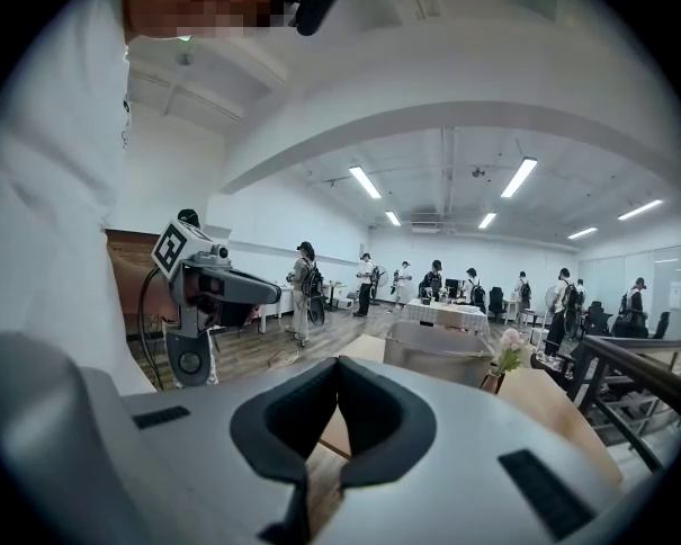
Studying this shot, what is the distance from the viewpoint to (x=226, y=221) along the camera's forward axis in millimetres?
2121

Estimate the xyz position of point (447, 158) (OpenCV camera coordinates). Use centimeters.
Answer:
(194.2, -208.8, 247.6)

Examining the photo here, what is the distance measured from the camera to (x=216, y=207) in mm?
1946

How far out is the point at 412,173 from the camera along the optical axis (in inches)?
127.14

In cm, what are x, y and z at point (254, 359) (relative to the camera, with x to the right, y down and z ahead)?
(-104.1, 105.9, 179.7)

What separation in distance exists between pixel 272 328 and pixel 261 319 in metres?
0.353

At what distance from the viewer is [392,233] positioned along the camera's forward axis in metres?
6.112

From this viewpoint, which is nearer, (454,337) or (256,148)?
(454,337)

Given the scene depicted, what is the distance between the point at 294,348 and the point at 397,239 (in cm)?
520.5

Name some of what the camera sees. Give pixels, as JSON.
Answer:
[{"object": "black railing", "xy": [637, 354]}, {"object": "small pale flower", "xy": [510, 351]}]

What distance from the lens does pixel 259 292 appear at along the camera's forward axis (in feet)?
0.672

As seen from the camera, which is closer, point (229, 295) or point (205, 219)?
point (229, 295)

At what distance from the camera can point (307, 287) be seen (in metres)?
2.389

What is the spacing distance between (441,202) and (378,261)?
9.811ft

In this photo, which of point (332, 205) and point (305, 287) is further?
point (332, 205)

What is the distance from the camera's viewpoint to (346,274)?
5551mm

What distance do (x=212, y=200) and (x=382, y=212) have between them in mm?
4972

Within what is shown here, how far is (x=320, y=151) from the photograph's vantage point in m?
1.224
